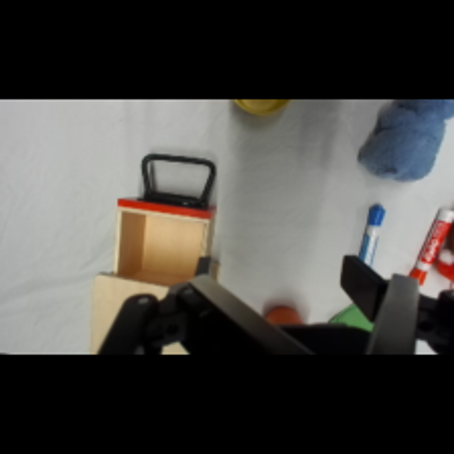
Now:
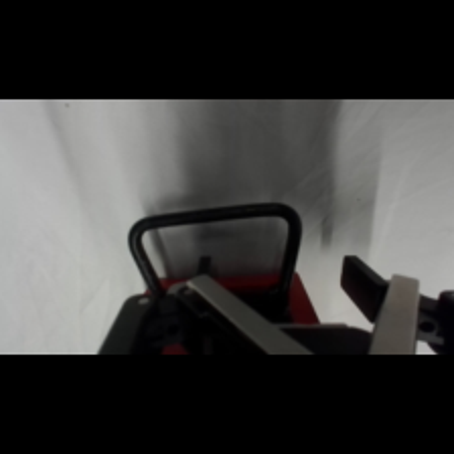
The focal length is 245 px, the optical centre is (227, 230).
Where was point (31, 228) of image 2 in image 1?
[85, 172]
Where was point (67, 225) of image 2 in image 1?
[103, 174]
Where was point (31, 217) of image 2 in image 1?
[87, 167]
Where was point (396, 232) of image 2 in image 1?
[260, 209]
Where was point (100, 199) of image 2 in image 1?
[123, 165]
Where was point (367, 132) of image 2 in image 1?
[248, 159]
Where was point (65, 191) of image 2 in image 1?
[108, 158]
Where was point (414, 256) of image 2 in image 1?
[269, 223]
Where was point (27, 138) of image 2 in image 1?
[98, 130]
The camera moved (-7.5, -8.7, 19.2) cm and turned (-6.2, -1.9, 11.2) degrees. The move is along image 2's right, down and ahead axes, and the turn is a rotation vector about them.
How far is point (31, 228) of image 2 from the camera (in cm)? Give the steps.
Match in image 1: (85, 172)
Lens distortion: small
Corrected for the turn = (85, 172) rotated by (6.2, 1.9, -11.2) degrees = (81, 173)
Shift in y = 173 − 228 = -55 px
Pixels from centre = 173 − 230 = -57 px
Depth = (focal length × move down − pixels from centre × move ahead) / shift = (245 × (-8.7) − (-57) × 19.2) / (-55) = (-2131.5 − (-1094.4)) / (-55) = -1037.1 / (-55) = 18.9 cm
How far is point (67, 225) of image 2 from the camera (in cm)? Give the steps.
Match in image 1: (103, 174)
Lens distortion: small
Corrected for the turn = (103, 174) rotated by (6.2, 1.9, -11.2) degrees = (99, 172)
Shift in y = 172 − 225 = -53 px
Pixels from centre = 172 − 230 = -58 px
Depth = (focal length × move down − pixels from centre × move ahead) / shift = (245 × (-8.7) − (-58) × 19.2) / (-53) = (-2131.5 − (-1113.6)) / (-53) = -1017.9 / (-53) = 19.2 cm
